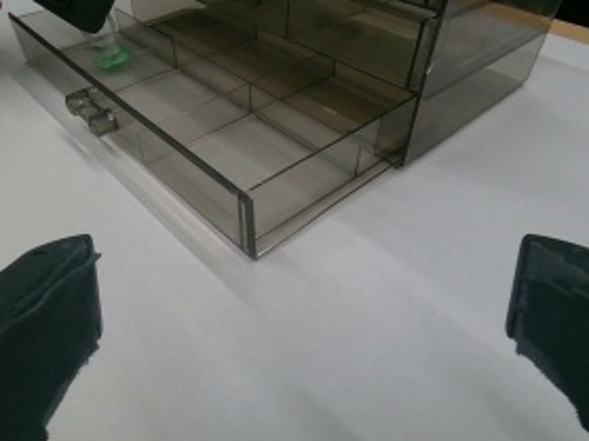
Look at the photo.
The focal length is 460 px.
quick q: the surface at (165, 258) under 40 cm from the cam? yes
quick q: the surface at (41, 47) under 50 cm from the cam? yes
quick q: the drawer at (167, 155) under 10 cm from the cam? no
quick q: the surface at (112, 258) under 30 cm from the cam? yes
